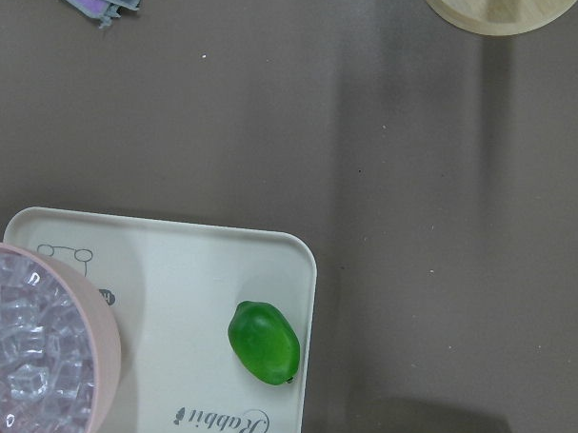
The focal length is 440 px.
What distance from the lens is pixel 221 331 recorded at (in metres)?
0.399

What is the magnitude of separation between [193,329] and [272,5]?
310mm

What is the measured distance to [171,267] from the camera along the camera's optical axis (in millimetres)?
411

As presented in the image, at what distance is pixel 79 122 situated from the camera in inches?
17.21

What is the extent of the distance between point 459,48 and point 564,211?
0.163 metres

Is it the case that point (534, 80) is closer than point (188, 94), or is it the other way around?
point (534, 80)

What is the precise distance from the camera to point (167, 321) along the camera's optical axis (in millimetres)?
409

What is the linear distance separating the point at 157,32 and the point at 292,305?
291 millimetres

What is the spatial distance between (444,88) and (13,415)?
17.76 inches

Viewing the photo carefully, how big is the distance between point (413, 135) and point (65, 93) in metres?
0.342

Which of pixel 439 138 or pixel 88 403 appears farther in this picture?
pixel 439 138

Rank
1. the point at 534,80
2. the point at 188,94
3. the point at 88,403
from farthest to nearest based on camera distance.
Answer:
the point at 188,94
the point at 534,80
the point at 88,403

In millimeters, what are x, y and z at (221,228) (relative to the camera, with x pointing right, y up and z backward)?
(-62, -11, -403)

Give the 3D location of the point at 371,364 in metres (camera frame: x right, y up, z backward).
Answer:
(0.071, -0.126, -0.377)

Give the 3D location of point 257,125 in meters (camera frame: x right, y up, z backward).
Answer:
(-0.029, 0.084, -0.406)

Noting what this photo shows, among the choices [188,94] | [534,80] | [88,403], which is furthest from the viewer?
[188,94]

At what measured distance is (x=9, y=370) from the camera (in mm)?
367

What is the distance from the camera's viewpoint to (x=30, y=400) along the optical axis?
1.170 feet

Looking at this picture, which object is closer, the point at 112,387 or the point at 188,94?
the point at 112,387

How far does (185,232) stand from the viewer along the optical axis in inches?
16.15

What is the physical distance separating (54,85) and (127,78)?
79mm

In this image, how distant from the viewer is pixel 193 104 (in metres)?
0.418

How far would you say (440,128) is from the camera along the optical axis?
378 millimetres
